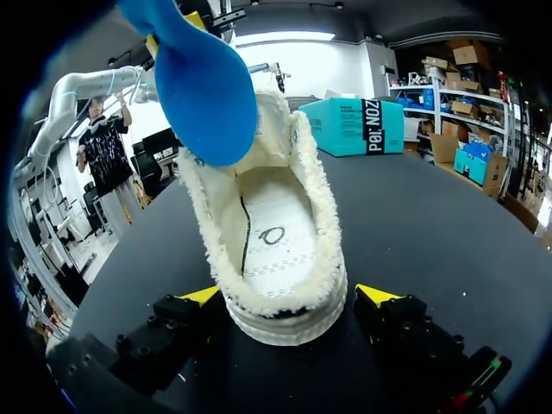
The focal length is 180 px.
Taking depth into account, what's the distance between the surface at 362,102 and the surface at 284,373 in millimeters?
482
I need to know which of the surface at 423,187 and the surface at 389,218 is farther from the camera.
surface at 423,187
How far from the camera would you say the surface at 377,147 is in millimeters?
405
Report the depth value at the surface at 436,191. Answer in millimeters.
214
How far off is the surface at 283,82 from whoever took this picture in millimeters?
1443
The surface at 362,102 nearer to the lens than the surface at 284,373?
No
